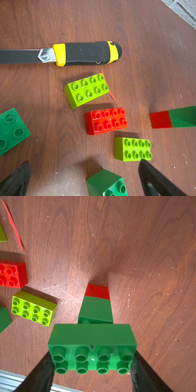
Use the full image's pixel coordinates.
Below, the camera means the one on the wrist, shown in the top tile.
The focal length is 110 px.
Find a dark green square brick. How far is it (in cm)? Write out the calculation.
Position in the image: (106, 183)
Edge pixels: (86, 182), (124, 182)
Apparent size = 124 - 86 = 38 px
Actual size ≈ 4.7 cm
Distance = focal length * actual size / apparent size = 110 * 4.7 / 38 = 13.6 cm
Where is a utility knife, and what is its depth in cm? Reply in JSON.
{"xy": [84, 53], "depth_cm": 17.3}
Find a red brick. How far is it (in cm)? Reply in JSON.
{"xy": [106, 121], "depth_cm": 15.9}
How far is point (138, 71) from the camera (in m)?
0.26
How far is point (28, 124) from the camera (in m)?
0.13
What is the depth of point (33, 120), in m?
0.13
